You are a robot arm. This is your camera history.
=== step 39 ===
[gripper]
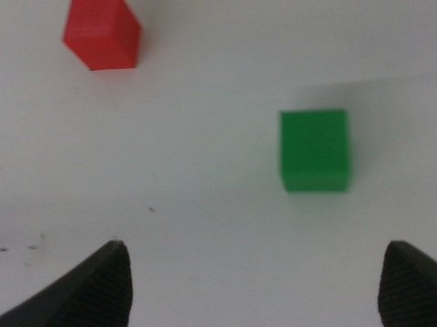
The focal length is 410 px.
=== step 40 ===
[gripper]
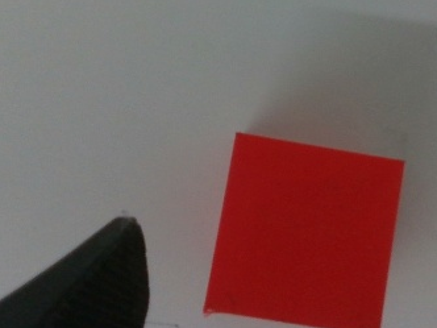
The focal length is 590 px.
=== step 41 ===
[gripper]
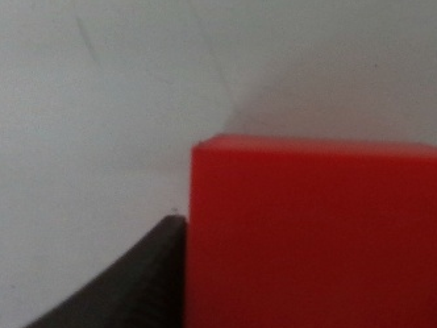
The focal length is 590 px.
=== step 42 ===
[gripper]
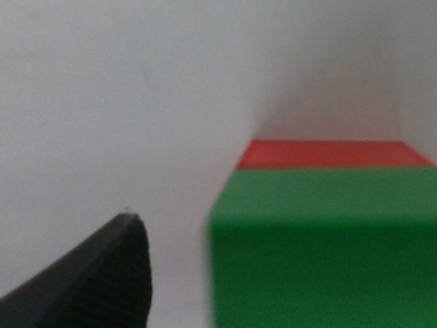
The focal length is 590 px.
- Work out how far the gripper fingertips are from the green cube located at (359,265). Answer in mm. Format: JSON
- {"result_mm": 10}
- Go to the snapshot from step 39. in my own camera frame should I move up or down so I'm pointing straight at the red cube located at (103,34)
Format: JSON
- {"result": "up"}
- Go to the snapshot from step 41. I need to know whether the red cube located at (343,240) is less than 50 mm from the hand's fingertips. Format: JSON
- {"result": true}
